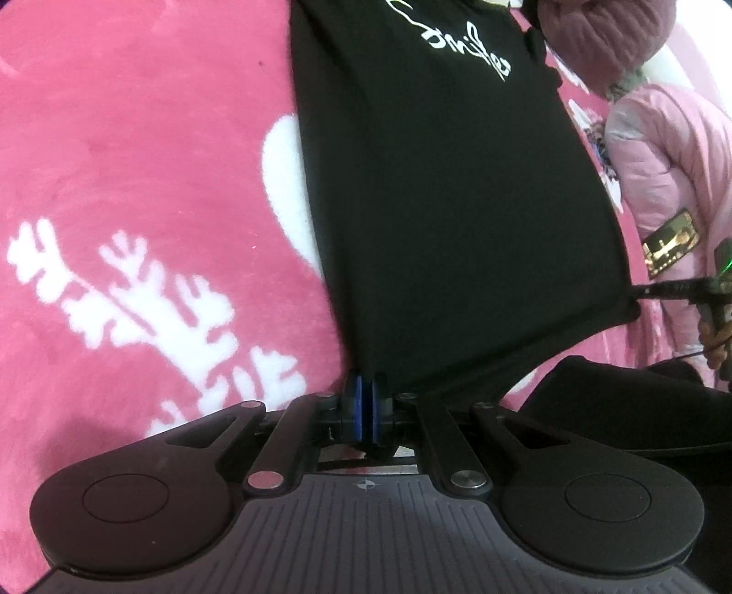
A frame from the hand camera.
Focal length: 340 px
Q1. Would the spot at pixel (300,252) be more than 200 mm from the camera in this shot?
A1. no

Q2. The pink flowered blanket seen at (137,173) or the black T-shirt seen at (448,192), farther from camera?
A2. the black T-shirt

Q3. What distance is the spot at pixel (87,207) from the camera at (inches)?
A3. 4 in

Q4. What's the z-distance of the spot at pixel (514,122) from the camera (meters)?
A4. 0.27 m

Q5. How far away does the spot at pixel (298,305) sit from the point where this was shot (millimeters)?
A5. 148 mm

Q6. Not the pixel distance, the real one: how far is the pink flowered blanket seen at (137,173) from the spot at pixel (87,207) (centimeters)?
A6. 3 cm

